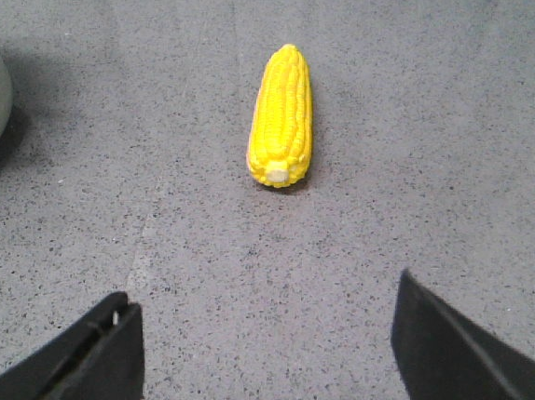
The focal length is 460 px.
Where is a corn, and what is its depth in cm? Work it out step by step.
Location: (279, 151)
Edges: (254, 111), (312, 119)
Span in pixels = sqrt((312 - 254)**2 + (119 - 111)**2) = 59 px
Physical span ~ 4.7 cm
Depth = focal length * physical span / span in pixels = 460 * 4.7 / 59 = 36.6 cm
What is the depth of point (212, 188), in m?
0.38
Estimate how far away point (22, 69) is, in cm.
49.1
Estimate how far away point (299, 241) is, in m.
0.34
